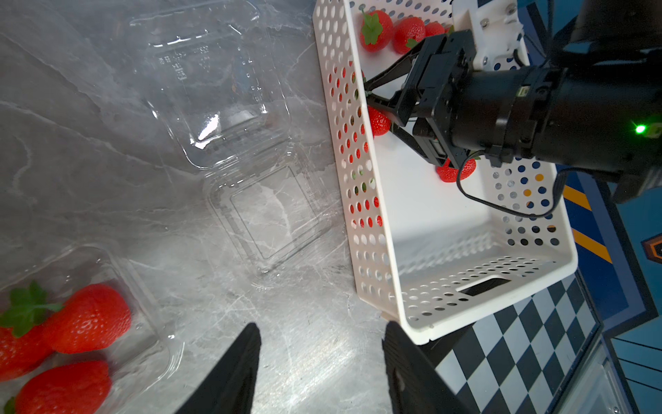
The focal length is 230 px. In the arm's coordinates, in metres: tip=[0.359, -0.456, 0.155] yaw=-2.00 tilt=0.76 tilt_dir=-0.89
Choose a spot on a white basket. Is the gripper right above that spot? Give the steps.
White basket: pixel (431, 243)
Where the gripper would land: (269, 288)
Gap right in the image ≈ 0.198 m
Gap up in the image ≈ 0.040 m
Image right, in the arm's axes = (cos(yaw), sin(yaw)) = (cos(-2.00), sin(-2.00)) = (-0.416, -0.909)
Image up, in the arm's axes = (-sin(yaw), cos(yaw)) = (0.909, -0.416)
Move = gap right × image right + gap up × image up = 0.198 × (-0.416, -0.909) + 0.040 × (0.909, -0.416) = (-0.046, -0.197) m
Target = tip + move = (0.359, -0.456) + (-0.046, -0.197) = (0.313, -0.653) m
Distance to move = √((-0.046)² + (-0.197)²) = 0.202 m
Lined up (within 0.02 m)? 0.202 ≥ 0.02, so no
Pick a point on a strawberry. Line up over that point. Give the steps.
Strawberry: pixel (375, 36)
Where the gripper would land: (269, 288)
Gap right in the image ≈ 0.109 m
Gap up in the image ≈ 0.267 m
Image right, in the arm's axes = (cos(yaw), sin(yaw)) = (cos(-2.00), sin(-2.00)) = (-0.416, -0.909)
Image up, in the arm's axes = (-sin(yaw), cos(yaw)) = (0.909, -0.416)
Move = gap right × image right + gap up × image up = 0.109 × (-0.416, -0.909) + 0.267 × (0.909, -0.416) = (0.197, -0.210) m
Target = tip + move = (0.359, -0.456) + (0.197, -0.210) = (0.556, -0.666) m
Distance to move = √(0.197² + (-0.210)²) = 0.288 m
Lined up already (within 0.02 m)? 0.288 ≥ 0.02, so no
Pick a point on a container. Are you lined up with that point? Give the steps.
Container: pixel (143, 357)
Where the gripper would land: (269, 288)
Gap right in the image ≈ -0.093 m
Gap up in the image ≈ -0.044 m
Image right, in the arm's axes = (cos(yaw), sin(yaw)) = (cos(-2.00), sin(-2.00)) = (-0.416, -0.909)
Image up, in the arm's axes = (-sin(yaw), cos(yaw)) = (0.909, -0.416)
Move = gap right × image right + gap up × image up = -0.093 × (-0.416, -0.909) + (-0.044) × (0.909, -0.416) = (-0.001, 0.103) m
Target = tip + move = (0.359, -0.456) + (-0.001, 0.103) = (0.358, -0.353) m
Distance to move = √((-0.001)² + 0.103²) = 0.103 m
Lined up (within 0.02 m)? 0.103 ≥ 0.02, so no
